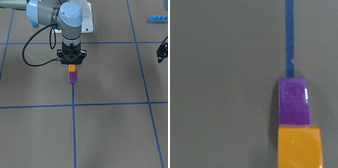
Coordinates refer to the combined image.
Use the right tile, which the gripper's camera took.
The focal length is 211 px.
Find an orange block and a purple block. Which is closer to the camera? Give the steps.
Orange block: at (300, 150), depth ≈ 15.0 cm
Purple block: at (293, 101), depth ≈ 21.3 cm
Compare the depths: 15.0 < 21.3
Answer: orange block
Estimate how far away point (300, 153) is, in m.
0.149
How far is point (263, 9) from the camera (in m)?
0.244
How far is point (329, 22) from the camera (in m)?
0.245
